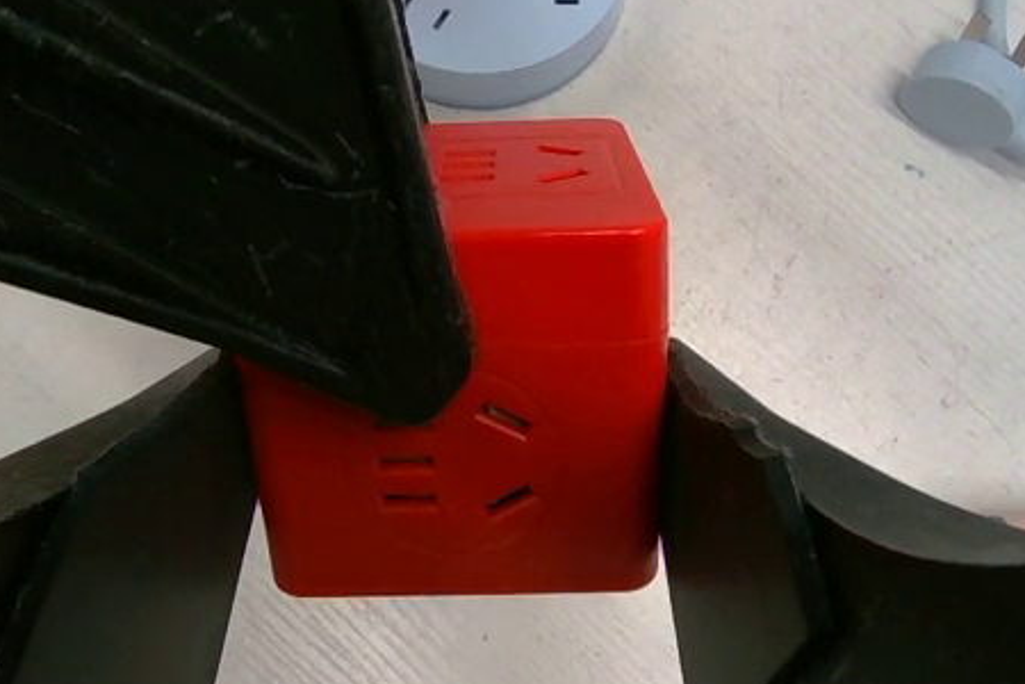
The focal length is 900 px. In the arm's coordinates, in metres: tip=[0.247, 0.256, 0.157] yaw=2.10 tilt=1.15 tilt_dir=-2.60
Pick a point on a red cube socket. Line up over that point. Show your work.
Red cube socket: at (525, 493)
Spot straight below the gripper: (459, 356)
Gap right in the picture ≈ 0.011 m
Gap up in the picture ≈ -0.023 m
Picture right, in the arm's axes = (cos(yaw), sin(yaw)) = (cos(2.10), sin(2.10)) = (-0.505, 0.863)
Picture up, in the arm's axes = (-sin(yaw), cos(yaw)) = (-0.863, -0.505)
Move = gap right · picture right + gap up · picture up = 0.011 · (-0.505, 0.863) + (-0.023) · (-0.863, -0.505) = (0.014, 0.021) m
Target = tip + move = (0.247, 0.256) + (0.014, 0.021) = (0.261, 0.277) m
Distance to move = √(0.014² + 0.021²) = 0.025 m
Already lined up (within 0.02 m)? 0.025 ≥ 0.02, so no
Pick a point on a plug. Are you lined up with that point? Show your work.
Plug: at (969, 90)
Spot straight below the gripper: (459, 356)
Gap right in the picture ≈ 0.149 m
Gap up in the picture ≈ 0.098 m
Picture right, in the arm's axes = (cos(yaw), sin(yaw)) = (cos(2.10), sin(2.10)) = (-0.505, 0.863)
Picture up, in the arm's axes = (-sin(yaw), cos(yaw)) = (-0.863, -0.505)
Move = gap right · picture right + gap up · picture up = 0.149 · (-0.505, 0.863) + 0.098 · (-0.863, -0.505) = (-0.160, 0.079) m
Target = tip + move = (0.247, 0.256) + (-0.160, 0.079) = (0.087, 0.335) m
Distance to move = √((-0.160)² + 0.079²) = 0.178 m
Lined up (within 0.02 m)? 0.178 ≥ 0.02, so no
